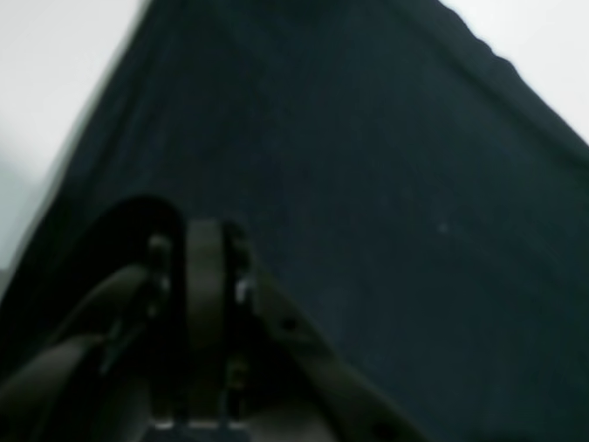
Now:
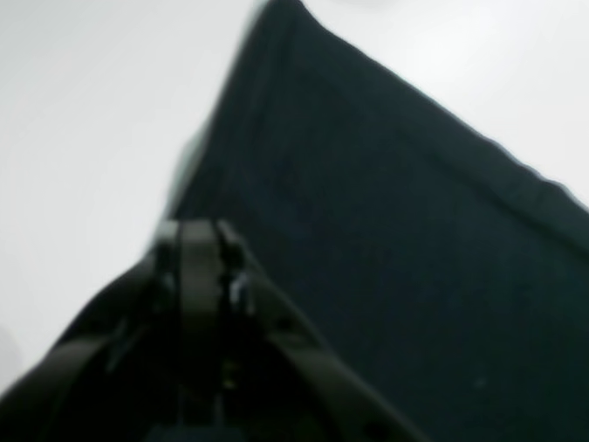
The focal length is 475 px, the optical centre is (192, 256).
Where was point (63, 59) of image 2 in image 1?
out of view
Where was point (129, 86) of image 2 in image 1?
out of view
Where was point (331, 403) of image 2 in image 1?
on the gripper
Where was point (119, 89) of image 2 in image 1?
out of view
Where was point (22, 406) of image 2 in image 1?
on the gripper
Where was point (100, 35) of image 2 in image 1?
out of view
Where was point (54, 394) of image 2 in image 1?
on the gripper
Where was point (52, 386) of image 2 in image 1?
on the gripper
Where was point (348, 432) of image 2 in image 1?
on the gripper
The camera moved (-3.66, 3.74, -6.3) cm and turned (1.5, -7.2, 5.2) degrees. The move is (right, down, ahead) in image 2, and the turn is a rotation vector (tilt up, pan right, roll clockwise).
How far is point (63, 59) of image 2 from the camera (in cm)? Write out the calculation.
Same point in image 1: out of view, so can't triangulate
Depth ≈ 23.8 cm
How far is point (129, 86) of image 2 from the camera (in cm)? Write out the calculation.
Same point in image 1: out of view, so can't triangulate
Depth ≈ 24.7 cm
